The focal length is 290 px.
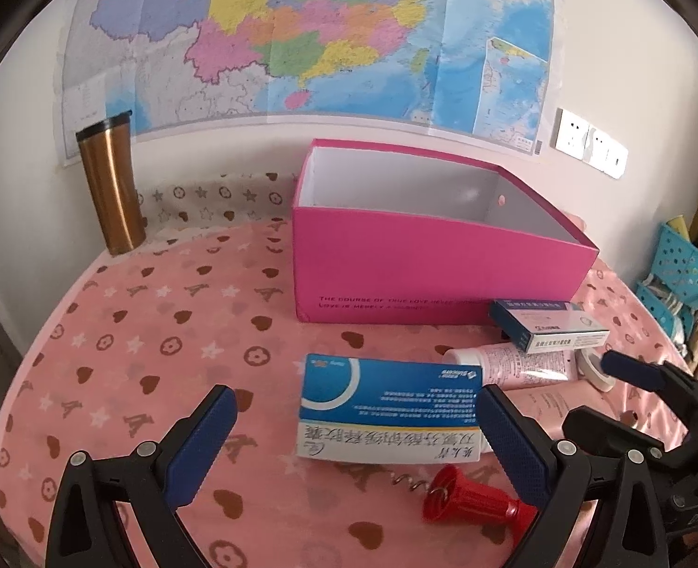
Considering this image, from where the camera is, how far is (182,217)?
1.300 ft

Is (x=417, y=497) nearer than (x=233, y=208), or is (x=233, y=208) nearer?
(x=417, y=497)

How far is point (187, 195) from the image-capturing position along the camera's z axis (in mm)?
387

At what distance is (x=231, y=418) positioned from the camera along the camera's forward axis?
0.320ft

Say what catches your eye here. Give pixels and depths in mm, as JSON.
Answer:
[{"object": "pink tablecloth", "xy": [121, 348], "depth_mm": 193}, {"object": "blue-and-white medicine box", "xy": [387, 407], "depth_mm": 147}]

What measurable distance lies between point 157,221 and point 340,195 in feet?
0.988

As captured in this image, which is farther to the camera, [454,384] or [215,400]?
[454,384]

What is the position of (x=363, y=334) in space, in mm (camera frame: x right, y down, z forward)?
(12, 43, 241)

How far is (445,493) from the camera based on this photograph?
0.386ft

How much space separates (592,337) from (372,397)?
214 millimetres

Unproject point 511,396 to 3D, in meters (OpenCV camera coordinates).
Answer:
(0.113, 0.076, 0.166)

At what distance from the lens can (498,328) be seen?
0.259 m

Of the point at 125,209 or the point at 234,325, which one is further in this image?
the point at 125,209

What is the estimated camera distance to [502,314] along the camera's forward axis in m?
0.222

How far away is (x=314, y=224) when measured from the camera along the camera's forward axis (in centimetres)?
18.6

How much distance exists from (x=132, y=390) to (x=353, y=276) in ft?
0.648

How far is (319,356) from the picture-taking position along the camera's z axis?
158 mm

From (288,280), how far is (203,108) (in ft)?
1.032
